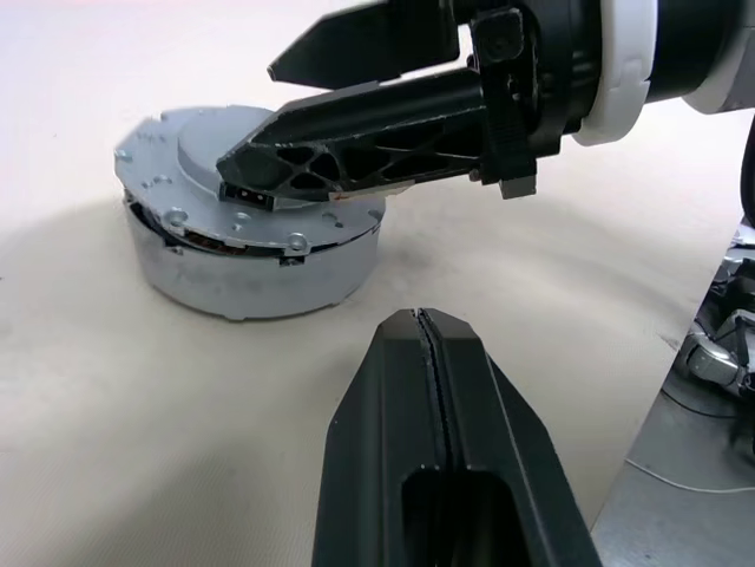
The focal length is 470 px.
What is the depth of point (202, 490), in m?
0.110
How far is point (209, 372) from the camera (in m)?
0.137
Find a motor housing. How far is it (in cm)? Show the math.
Location: (242, 266)
Endpoints: (126, 218), (385, 205)
Apparent span = √((385 - 126)² + (218 - 205)²) = 259 px
Physical span ≈ 8.3 cm
Distance from the camera = focal length · physical span / apparent span = 470 · 8.3 / 259 = 15.1 cm
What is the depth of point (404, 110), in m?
0.108
